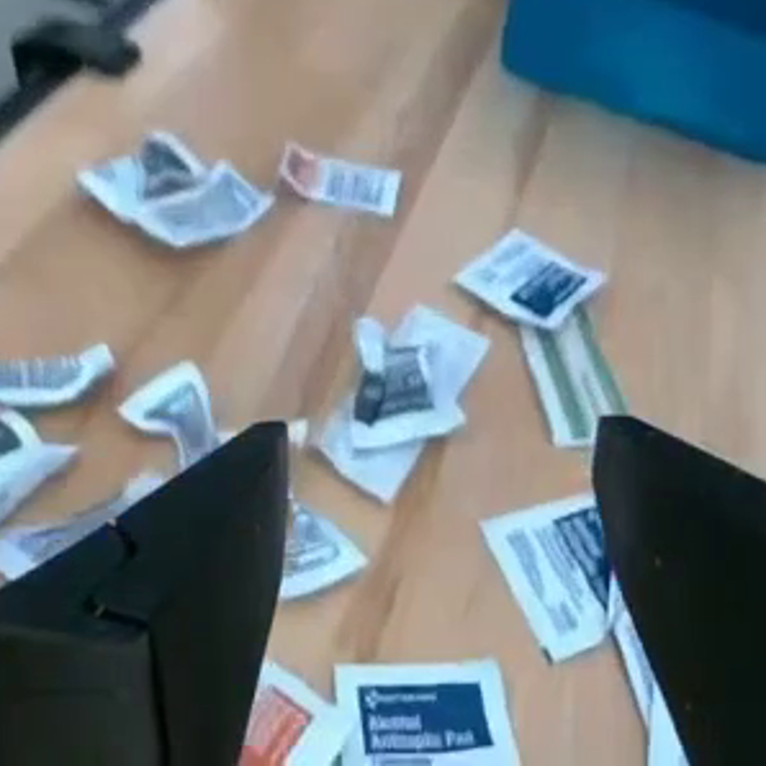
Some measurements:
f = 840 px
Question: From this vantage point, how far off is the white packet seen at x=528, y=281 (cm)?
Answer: 36.1

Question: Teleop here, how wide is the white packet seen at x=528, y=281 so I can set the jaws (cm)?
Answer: 4.5

